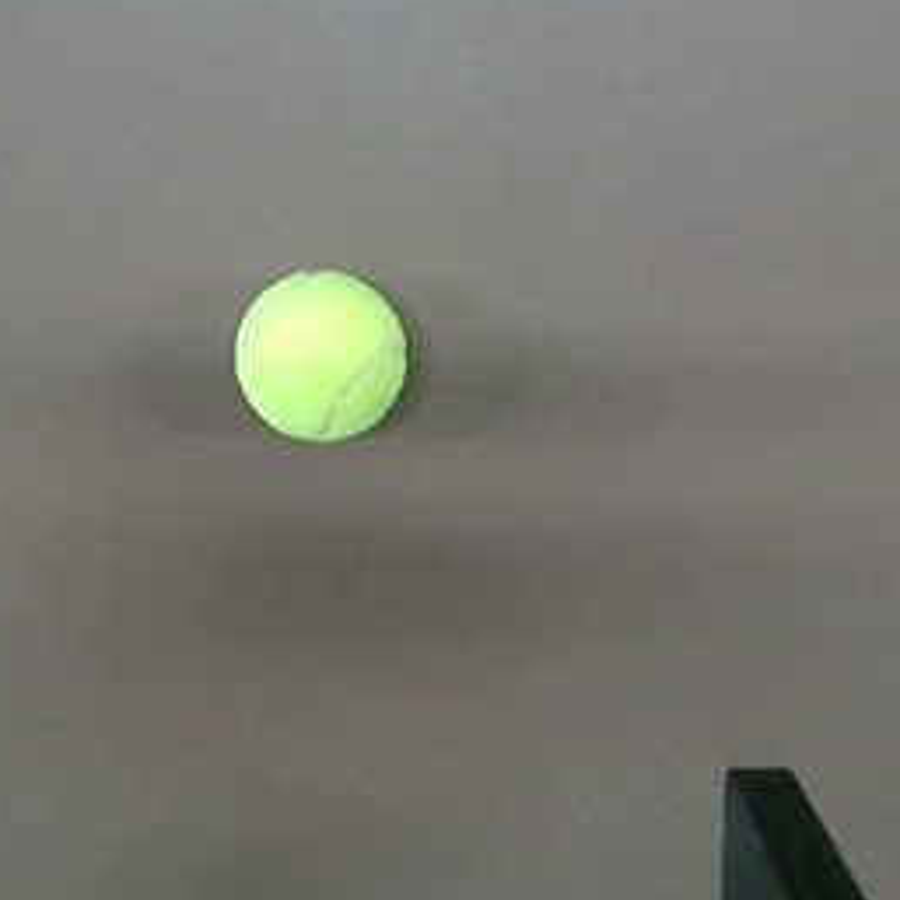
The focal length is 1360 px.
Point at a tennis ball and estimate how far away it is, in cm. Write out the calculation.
Pixel: (320, 365)
Opposite edges: (236, 355), (404, 355)
Span in the image = 404 - 236 = 168 px
Physical span: about 6.4 cm
Depth = focal length * physical span / span in the image = 1360 * 6.4 / 168 = 51.8 cm
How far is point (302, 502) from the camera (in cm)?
56.9
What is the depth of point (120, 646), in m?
0.581
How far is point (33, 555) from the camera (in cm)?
57.5
